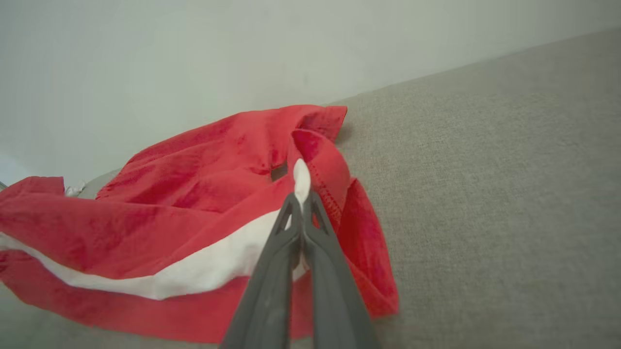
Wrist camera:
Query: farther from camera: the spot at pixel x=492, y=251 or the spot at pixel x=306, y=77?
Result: The spot at pixel x=306, y=77.
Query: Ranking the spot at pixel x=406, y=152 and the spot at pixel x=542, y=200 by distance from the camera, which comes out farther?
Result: The spot at pixel x=406, y=152.
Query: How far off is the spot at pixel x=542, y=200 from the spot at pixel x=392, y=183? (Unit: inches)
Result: About 3.2 inches.
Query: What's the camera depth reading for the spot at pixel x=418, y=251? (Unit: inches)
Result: About 5.1 inches.
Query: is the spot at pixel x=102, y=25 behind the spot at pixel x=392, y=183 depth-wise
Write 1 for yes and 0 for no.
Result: 1
